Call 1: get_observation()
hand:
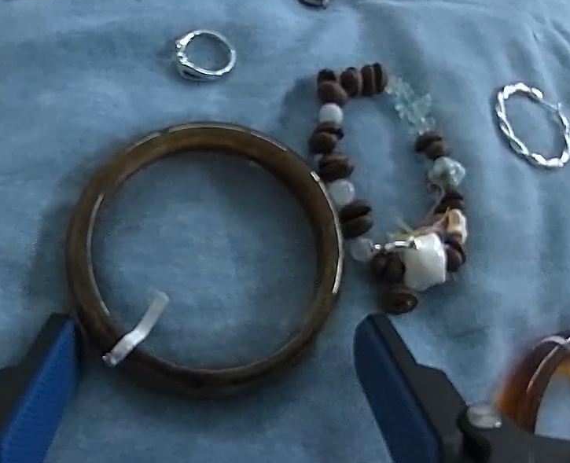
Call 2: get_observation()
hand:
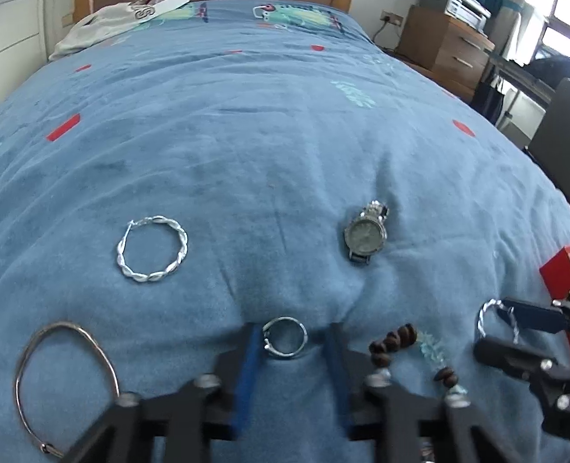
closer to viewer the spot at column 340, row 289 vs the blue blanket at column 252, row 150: spot at column 340, row 289
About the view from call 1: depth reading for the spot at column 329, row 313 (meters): 0.125
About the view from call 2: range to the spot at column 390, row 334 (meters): 0.110
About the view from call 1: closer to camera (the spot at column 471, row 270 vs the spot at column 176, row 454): spot at column 176, row 454
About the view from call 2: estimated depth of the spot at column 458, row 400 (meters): 0.055
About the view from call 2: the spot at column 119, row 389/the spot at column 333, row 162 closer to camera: spot at column 119, row 389
